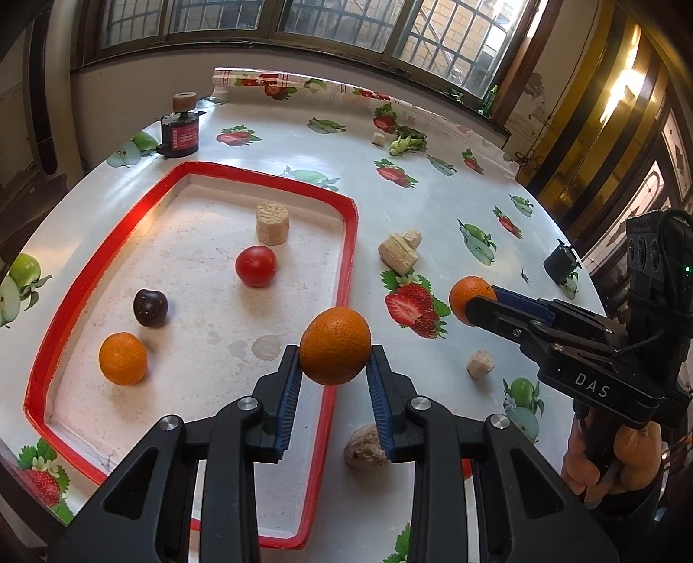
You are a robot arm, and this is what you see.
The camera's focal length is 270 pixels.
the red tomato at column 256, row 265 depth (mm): 193
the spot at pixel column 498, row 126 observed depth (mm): 1046
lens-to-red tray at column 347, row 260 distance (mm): 229
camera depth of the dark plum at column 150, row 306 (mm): 151
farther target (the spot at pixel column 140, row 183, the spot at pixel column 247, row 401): spot at pixel column 140, row 183
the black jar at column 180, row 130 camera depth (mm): 272
